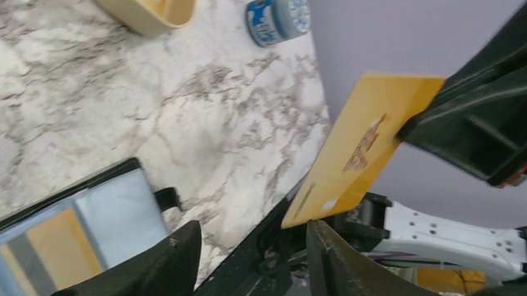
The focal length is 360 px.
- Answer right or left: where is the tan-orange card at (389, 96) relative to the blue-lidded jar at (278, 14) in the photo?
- right
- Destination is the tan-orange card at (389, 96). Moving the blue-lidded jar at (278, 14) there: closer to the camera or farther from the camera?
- closer
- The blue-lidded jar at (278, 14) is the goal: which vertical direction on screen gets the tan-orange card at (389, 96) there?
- up
